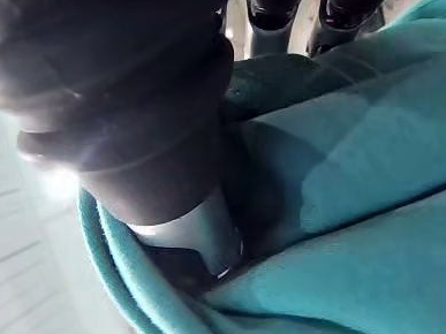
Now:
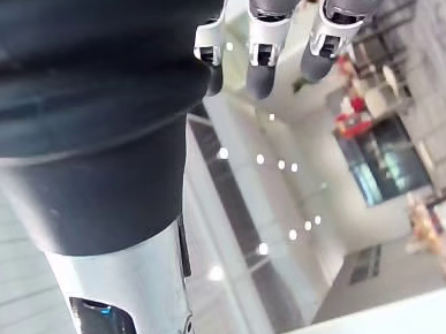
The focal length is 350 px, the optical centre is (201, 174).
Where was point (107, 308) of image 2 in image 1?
moved
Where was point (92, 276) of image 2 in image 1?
moved
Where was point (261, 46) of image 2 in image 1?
moved
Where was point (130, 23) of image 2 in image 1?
on the gripper
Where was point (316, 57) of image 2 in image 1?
moved
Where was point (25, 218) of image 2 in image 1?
on the gripper
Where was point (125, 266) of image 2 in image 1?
moved
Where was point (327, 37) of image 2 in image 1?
moved
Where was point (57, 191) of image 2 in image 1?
on the gripper
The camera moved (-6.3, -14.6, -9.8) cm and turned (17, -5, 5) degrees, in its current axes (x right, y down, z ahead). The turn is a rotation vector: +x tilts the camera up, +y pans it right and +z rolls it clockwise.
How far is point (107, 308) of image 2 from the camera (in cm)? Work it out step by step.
In image 1: it moved, so can't triangulate
Depth ≈ 6.8 cm
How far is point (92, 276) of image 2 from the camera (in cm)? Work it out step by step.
In image 1: it moved, so can't triangulate
Depth ≈ 6.5 cm
